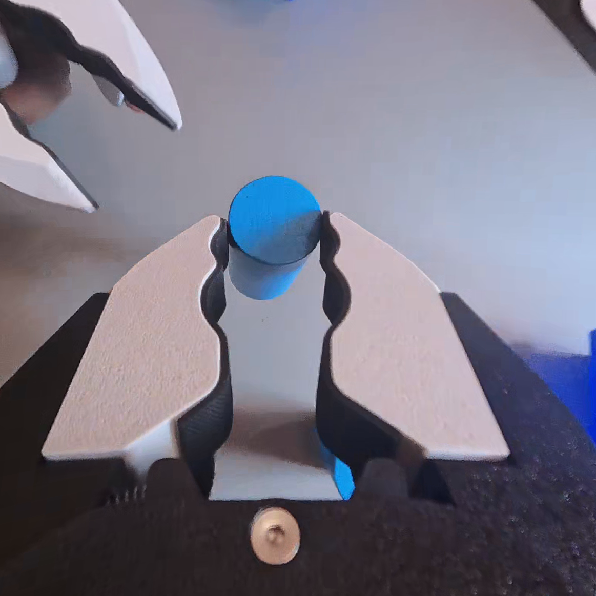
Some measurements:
I need to know: is pixel (546, 47) nearer the camera than pixel (429, 468) is?
No.
Depth reading at pixel (204, 5)?
26cm.
Can you tell how far pixel (544, 496) is from the camera?
6cm.
Of pixel (159, 97) and pixel (551, 271), which lies nearer to the camera?
Pixel (159, 97).
Work out how far pixel (241, 470) is from the camera's viewpoint.
22cm.
